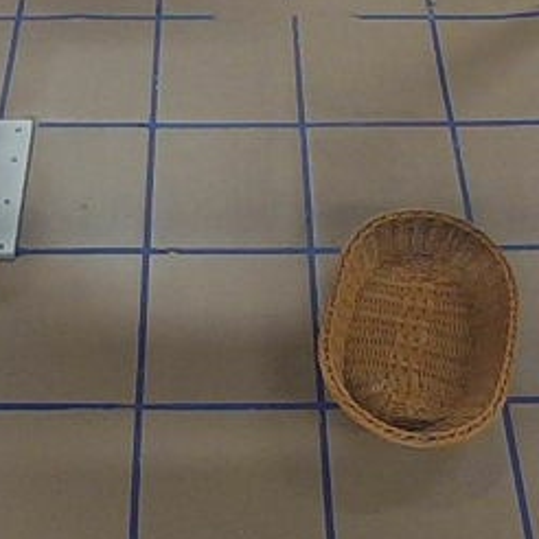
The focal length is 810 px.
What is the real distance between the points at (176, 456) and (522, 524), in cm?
43.3
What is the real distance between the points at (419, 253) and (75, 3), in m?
0.768
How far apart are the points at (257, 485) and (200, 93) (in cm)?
66.0
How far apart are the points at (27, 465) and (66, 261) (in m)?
0.305
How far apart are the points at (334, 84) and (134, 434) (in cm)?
67.9
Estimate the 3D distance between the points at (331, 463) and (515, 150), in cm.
59.6
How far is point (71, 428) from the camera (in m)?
1.050
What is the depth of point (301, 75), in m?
1.355
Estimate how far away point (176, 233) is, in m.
1.198
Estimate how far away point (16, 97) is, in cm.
133.2
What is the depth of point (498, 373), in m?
1.016
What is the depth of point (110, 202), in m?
1.226
